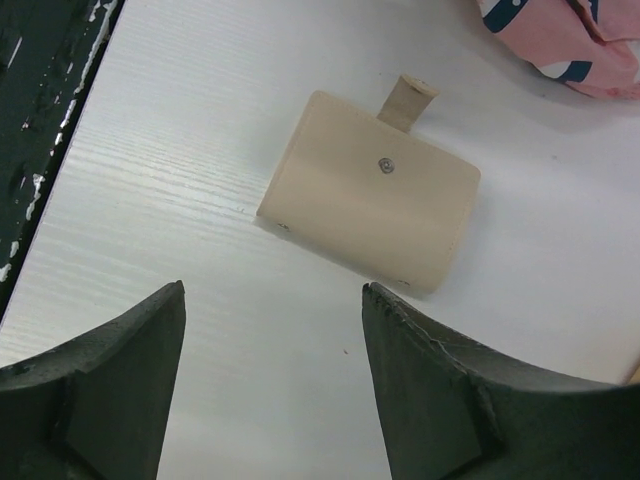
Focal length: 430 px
distance from camera to the spot at pixel (584, 363)? -> Around 26.9 centimeters
Which one is less deep in the scene, the spot at pixel (78, 344) or the spot at pixel (457, 129)? -> The spot at pixel (78, 344)
Give the depth of the spot at pixel (315, 117) relative to the camera. -> Around 23.2 centimeters
